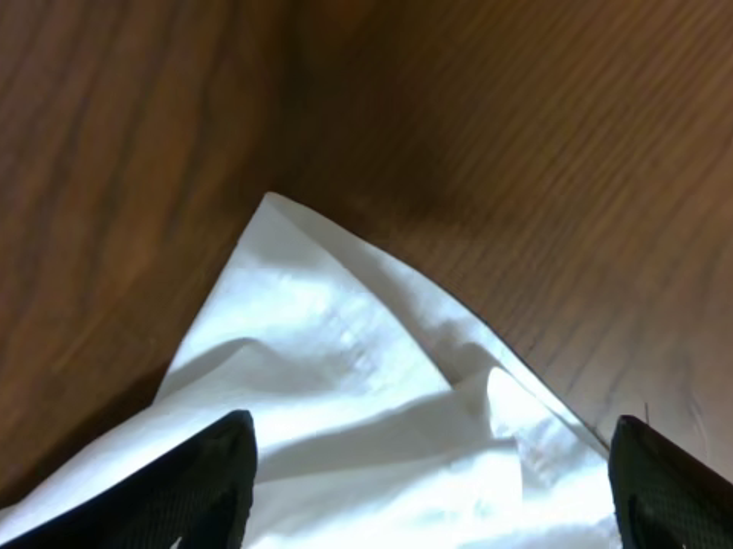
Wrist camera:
Is the white cloth located at <426, 450> within 30 mm of the gripper's line of approach? Answer: no
What's the forward offset of the white cloth located at <426, 450> from the fingertips along the tool axis? Answer: 61 mm
